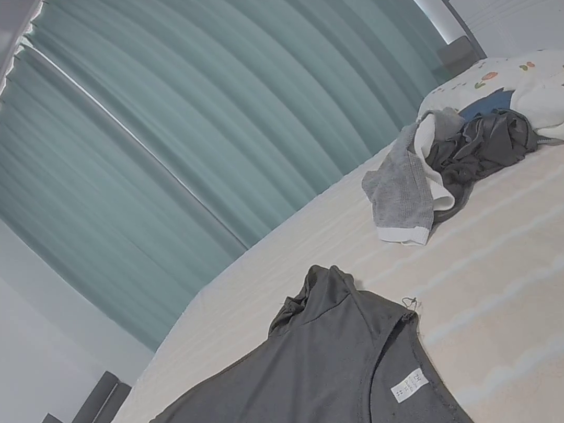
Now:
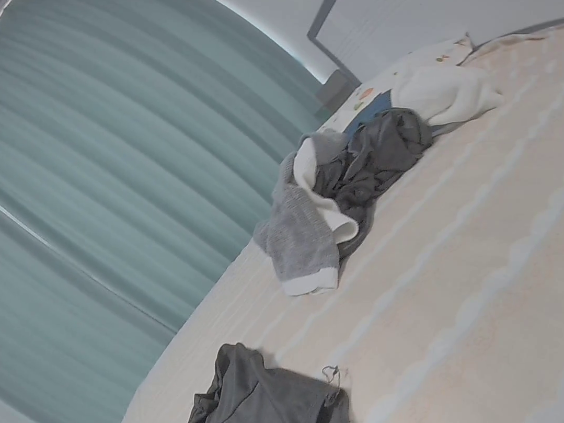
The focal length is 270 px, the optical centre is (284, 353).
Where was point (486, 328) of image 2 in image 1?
[520, 299]
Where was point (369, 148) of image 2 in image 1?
[481, 139]
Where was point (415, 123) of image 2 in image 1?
[525, 128]
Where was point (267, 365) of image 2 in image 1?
[356, 287]
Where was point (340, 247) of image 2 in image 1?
[435, 214]
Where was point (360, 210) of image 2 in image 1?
[459, 188]
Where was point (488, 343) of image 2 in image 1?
[518, 308]
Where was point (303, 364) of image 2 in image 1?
[386, 292]
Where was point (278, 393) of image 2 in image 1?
[366, 305]
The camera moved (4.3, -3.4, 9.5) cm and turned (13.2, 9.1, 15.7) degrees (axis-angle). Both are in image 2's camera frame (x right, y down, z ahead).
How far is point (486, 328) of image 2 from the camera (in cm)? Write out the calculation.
In image 1: (520, 299)
Lens distortion: too large to triangulate
Depth by eye ≈ 13.3 cm
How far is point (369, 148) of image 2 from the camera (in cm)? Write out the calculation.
In image 1: (481, 139)
Lens distortion: too large to triangulate
Depth by eye ≈ 29.9 cm
